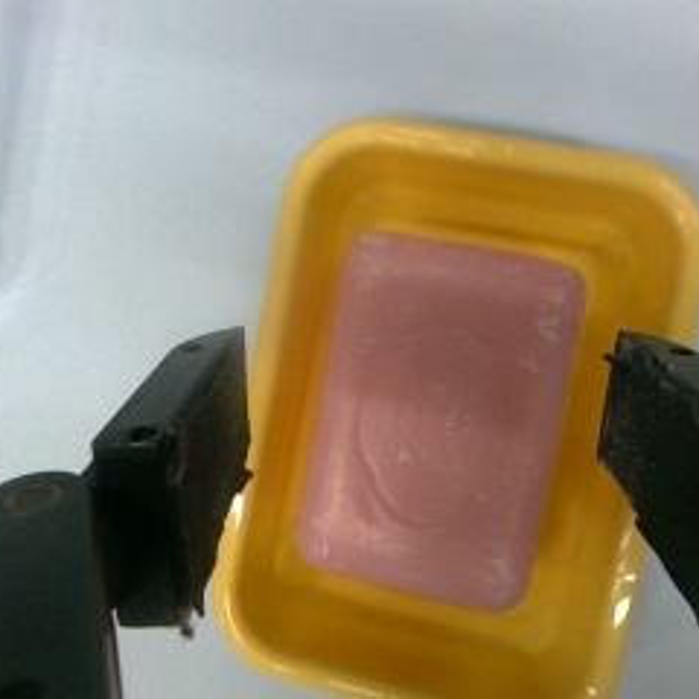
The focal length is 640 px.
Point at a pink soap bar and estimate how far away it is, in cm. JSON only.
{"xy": [461, 313], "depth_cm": 13.2}
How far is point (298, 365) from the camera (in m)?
0.153
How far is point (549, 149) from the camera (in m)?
0.135
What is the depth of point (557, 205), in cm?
14.8
